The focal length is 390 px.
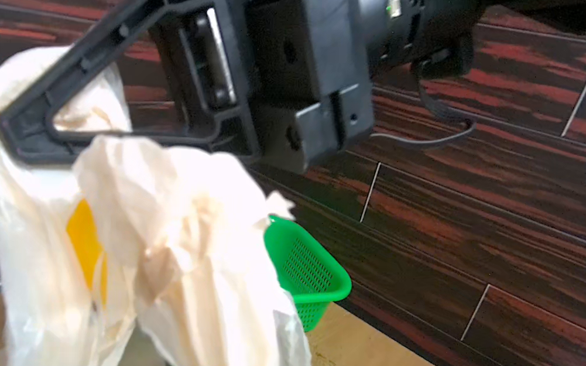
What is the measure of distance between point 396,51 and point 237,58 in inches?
2.76

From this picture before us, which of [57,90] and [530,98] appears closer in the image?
[57,90]

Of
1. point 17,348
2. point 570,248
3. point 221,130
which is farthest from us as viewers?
point 570,248

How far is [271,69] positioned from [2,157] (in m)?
0.09

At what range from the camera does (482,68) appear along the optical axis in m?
0.64

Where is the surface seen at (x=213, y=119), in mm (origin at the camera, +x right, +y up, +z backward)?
(-27, 20, -132)

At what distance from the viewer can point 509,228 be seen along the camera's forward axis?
2.094 ft

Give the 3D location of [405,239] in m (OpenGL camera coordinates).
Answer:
(0.192, -0.097, -0.718)

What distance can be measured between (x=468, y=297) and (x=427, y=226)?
0.407ft

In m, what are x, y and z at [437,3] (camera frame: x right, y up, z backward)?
(0.054, 0.064, -0.166)

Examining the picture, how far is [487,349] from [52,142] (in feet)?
2.38

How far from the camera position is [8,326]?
0.342 ft

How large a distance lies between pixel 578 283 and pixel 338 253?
36.0 centimetres

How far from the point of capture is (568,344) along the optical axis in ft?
2.01

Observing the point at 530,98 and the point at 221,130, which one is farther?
the point at 530,98

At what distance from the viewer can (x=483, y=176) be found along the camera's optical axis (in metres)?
0.65

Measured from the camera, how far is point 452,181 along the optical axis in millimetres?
673

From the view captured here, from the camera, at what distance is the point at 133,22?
4.71 inches

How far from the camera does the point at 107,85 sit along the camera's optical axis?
0.401ft

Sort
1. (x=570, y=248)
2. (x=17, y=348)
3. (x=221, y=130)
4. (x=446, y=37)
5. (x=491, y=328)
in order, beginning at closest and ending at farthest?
(x=17, y=348) → (x=221, y=130) → (x=446, y=37) → (x=570, y=248) → (x=491, y=328)

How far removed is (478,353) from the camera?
0.68 meters

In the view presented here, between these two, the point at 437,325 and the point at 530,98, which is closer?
the point at 530,98

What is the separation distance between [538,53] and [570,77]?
0.05 metres
